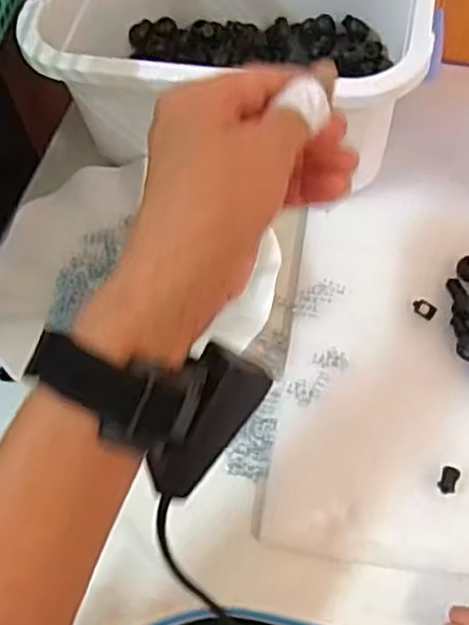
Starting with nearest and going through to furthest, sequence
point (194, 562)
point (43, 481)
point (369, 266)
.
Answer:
point (43, 481), point (194, 562), point (369, 266)

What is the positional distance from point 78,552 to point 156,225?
0.417 ft

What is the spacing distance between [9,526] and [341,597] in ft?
0.67

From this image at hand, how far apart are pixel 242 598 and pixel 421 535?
0.10 metres

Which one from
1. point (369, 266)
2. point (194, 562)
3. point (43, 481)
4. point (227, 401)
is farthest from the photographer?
point (369, 266)

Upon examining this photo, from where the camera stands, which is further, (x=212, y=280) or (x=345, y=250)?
(x=345, y=250)

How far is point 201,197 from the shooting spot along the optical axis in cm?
26.9

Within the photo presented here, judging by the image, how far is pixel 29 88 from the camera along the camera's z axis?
26.18 inches

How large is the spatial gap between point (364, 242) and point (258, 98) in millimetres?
191

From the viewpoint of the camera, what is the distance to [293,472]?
0.41 meters

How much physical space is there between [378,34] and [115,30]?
0.685 feet

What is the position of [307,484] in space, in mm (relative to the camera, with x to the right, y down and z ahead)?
(42, 98, 408)

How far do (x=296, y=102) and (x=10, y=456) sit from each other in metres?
0.18

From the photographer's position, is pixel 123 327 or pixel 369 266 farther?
pixel 369 266

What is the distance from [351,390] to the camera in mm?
426

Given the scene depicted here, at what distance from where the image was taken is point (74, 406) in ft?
0.87

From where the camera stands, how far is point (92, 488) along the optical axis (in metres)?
0.27

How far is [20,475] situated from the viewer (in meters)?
0.26

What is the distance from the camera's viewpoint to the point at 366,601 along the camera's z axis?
38.2 centimetres

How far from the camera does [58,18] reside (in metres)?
0.52

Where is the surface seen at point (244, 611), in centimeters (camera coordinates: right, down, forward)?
(0.6, 15.8, 37.9)

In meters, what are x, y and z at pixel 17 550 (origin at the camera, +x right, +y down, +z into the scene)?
(-0.076, 0.083, 0.252)

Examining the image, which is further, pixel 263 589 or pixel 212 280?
pixel 263 589
